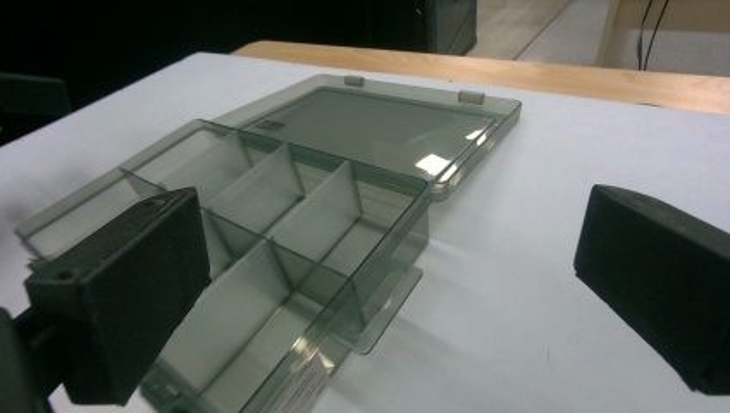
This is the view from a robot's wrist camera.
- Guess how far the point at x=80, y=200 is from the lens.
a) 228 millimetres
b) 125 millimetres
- a
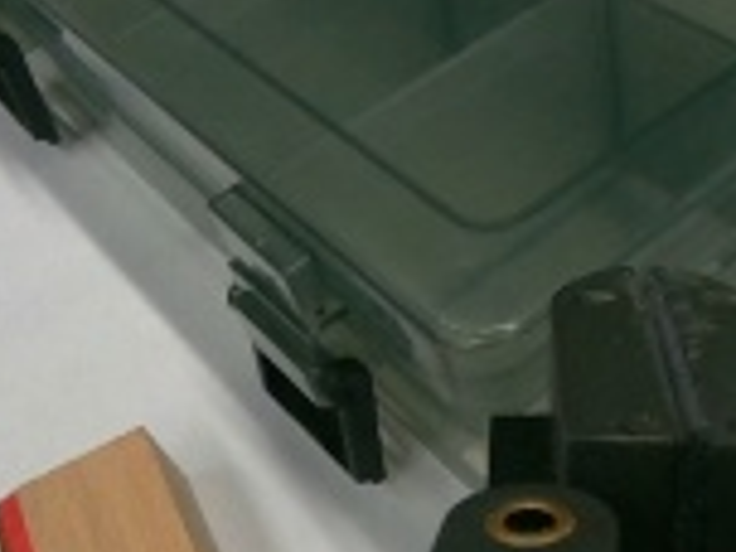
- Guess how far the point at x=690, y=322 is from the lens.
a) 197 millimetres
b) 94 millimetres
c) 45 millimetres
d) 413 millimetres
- b
